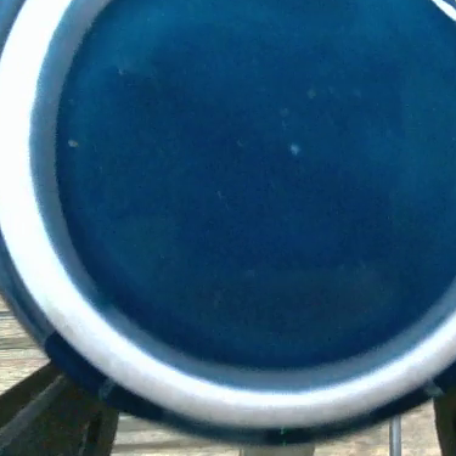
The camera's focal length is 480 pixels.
Query: Please report the distance between the fingertips and the dark blue mug located at (272, 147). Report lengths in cm. No need to be exact. Return JSON.
Result: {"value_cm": 5}
